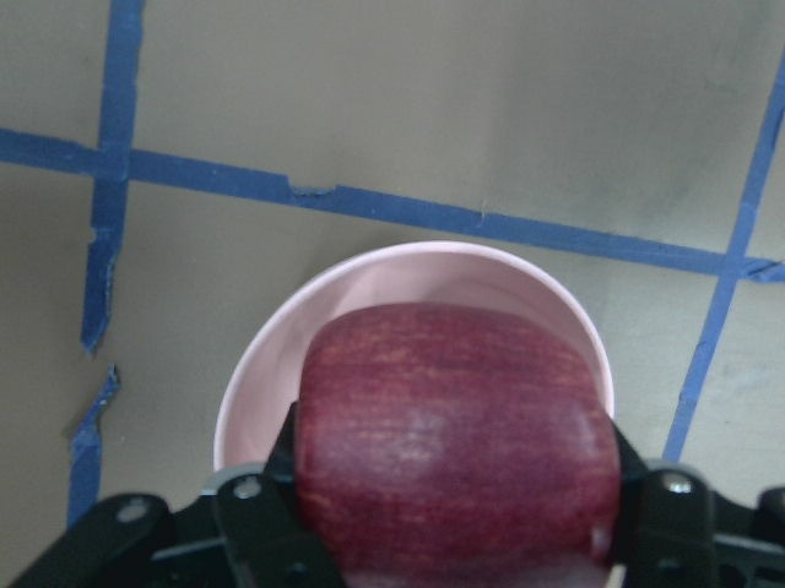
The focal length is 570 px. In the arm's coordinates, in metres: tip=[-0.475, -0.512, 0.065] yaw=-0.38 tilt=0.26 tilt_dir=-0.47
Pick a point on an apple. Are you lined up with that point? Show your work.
Apple: at (456, 453)
Where the gripper would land: (443, 431)
Offset right in the image ≈ -0.012 m, after correcting for the viewing angle (in raw pixels, the point is right of the landing spot)
Offset up in the image ≈ 0.019 m, after correcting for the viewing angle (in raw pixels, the point is below the landing spot)
Image right, in the arm's axes = (cos(yaw), sin(yaw)) = (cos(-0.38), sin(-0.38)) = (0.929, -0.371)
Image up, in the arm's axes = (-sin(yaw), cos(yaw)) = (0.371, 0.929)
Move = offset right × image right + offset up × image up = -0.012 × (0.929, -0.371) + 0.019 × (0.371, 0.929) = (-0.004, 0.022) m
Target = tip + move = (-0.475, -0.512) + (-0.004, 0.022) = (-0.479, -0.490) m
Length of the move = √((-0.004)² + 0.022²) = 0.022 m
Lined up (within 0.02 m)? 0.022 ≥ 0.02, so no
